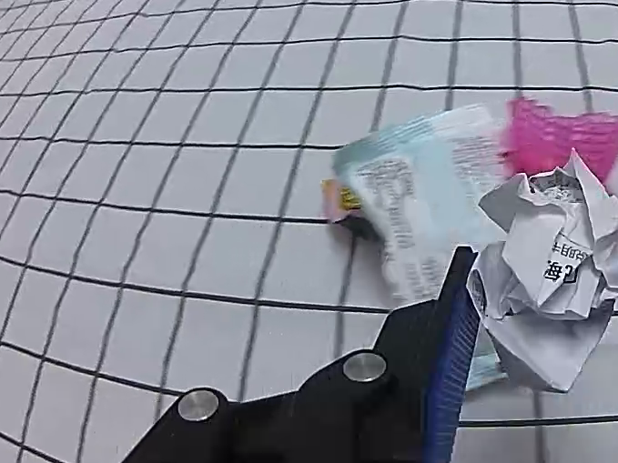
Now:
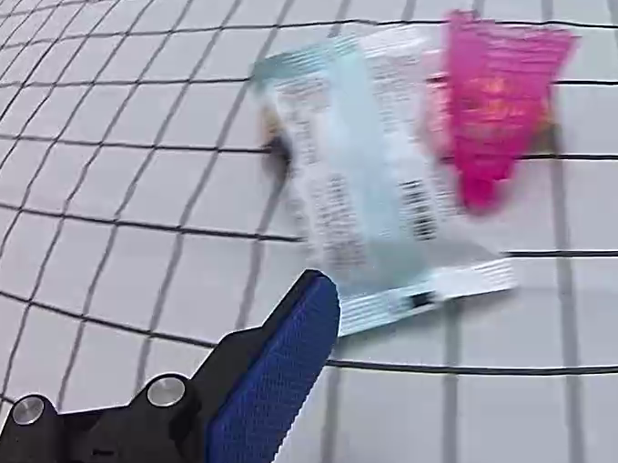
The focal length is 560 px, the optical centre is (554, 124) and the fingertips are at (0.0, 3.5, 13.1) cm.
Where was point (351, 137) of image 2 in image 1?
[441, 222]
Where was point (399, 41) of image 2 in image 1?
[467, 121]
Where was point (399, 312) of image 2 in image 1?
[488, 376]
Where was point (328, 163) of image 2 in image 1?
[421, 247]
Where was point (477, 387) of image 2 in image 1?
[563, 436]
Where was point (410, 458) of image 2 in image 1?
out of view
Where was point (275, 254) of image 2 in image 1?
[358, 324]
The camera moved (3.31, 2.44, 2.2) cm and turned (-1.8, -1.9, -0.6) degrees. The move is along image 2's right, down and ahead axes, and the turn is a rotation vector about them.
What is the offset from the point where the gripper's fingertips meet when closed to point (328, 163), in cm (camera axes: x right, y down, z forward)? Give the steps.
In image 1: (421, 247)
Lens distortion: too large to triangulate
Estimated depth ~ 17.3 cm
Right of the camera ~ -7.4 cm
Down from the camera ~ 1.3 cm
Offset = (right, down, depth) - fingertips = (-7.4, 1.3, 17.3) - (0.0, 3.5, 13.1) = (-7.4, -2.2, 4.2) cm
Between the fingers? no
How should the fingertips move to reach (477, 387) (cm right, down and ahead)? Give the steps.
In image 1: (563, 436)
Lens distortion: too large to triangulate
Estimated depth ~ 16.4 cm
Right of the camera ~ -2.5 cm
Down from the camera ~ 8.5 cm
Offset = (right, down, depth) - fingertips = (-2.5, 8.5, 16.4) - (0.0, 3.5, 13.1) = (-2.5, 5.0, 3.3) cm
Between the fingers? no
